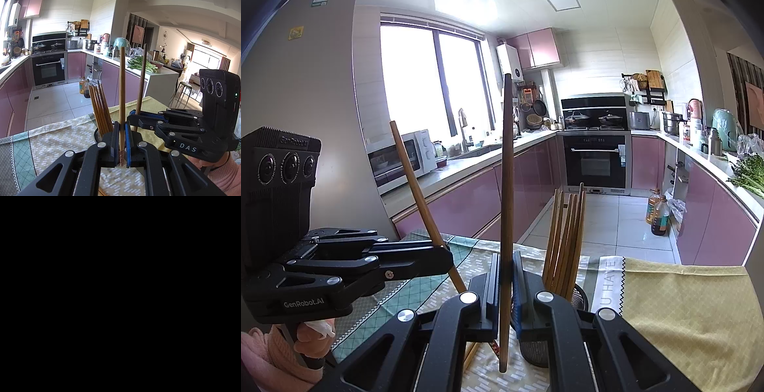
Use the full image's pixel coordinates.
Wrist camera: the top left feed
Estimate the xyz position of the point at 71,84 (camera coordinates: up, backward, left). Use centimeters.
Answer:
(29.0, -217.0, 110.5)

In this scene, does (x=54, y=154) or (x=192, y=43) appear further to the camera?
(x=192, y=43)

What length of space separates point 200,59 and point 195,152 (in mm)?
7126

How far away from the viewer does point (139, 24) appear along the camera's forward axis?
306.7cm

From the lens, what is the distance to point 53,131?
0.985ft

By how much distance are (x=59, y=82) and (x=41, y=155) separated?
222.9cm

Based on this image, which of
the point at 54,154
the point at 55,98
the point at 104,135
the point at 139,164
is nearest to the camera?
the point at 139,164

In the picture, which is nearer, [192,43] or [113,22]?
[113,22]

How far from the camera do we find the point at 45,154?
0.223m

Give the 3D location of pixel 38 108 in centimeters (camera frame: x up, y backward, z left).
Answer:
(-17.7, -132.9, 133.3)

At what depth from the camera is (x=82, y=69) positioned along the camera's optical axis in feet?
7.325

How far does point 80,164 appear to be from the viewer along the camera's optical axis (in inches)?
2.52

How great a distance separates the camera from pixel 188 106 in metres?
2.688

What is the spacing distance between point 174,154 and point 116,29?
1.988m

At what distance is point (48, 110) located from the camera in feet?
4.478

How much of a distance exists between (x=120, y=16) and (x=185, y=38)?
17.857ft

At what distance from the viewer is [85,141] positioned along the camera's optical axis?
309 mm
